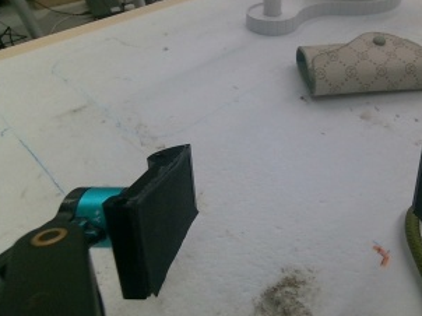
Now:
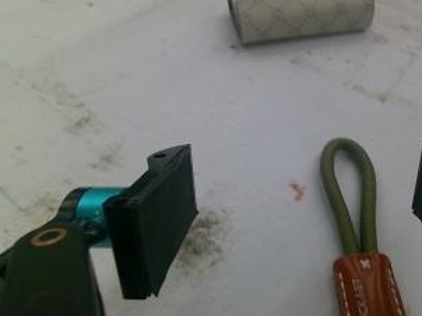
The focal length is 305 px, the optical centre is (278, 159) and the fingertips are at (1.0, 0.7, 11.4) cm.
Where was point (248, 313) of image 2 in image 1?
out of view
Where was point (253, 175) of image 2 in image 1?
[335, 233]
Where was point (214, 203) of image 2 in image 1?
[299, 261]
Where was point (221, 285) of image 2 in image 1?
out of view
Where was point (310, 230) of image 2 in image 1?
[401, 299]
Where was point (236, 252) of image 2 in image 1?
out of view
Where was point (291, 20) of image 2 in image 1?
[362, 77]
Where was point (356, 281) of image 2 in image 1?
out of view
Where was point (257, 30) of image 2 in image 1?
[330, 85]
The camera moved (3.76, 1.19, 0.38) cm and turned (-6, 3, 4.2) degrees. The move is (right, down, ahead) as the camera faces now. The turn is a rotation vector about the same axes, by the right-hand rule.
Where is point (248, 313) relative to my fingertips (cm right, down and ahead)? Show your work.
Same point in image 1: out of view, so can't triangulate
Depth ≈ 12.1 cm
Right of the camera = (x - centre x) * depth / focal length = (248 - 278) * 12.1 / 305 = -1.2 cm
Down from the camera = (y - centre y) * depth / focal length = (313 - 159) * 12.1 / 305 = 6.1 cm
Offset = (right, down, depth) - fingertips = (-1.2, 6.1, 12.1) - (1.0, 0.7, 11.4) = (-2.2, 5.4, 0.7) cm
Is that point where the fingertips would close? no
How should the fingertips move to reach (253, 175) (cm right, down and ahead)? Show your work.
Same point in image 1: (335, 233)
Lens distortion: small
Without the rotation = (335, 233) rotated by (6, -3, -4.2) degrees = (322, 196)
Parallax in x = 322 - 253 = 69 px
Pixels from centre = 322 - 278 = 44 px
Depth = (focal length * move right - pixels from centre * move ahead) / parallax = (305 * 3.76 - 44 * 0.38) / 69 = (1146.8 - 16.72) / 69 = 1130.08 / 69 = 16.4 cm
Right of the camera = (x - centre x) * depth / focal length = (253 - 278) * 16.4 / 305 = -1.3 cm
Down from the camera = (y - centre y) * depth / focal length = (175 - 159) * 16.4 / 305 = 0.9 cm
Offset = (right, down, depth) - fingertips = (-1.3, 0.9, 16.4) - (1.0, 0.7, 11.4) = (-2.3, 0.2, 5.0) cm
Is that point where the fingertips would close? no
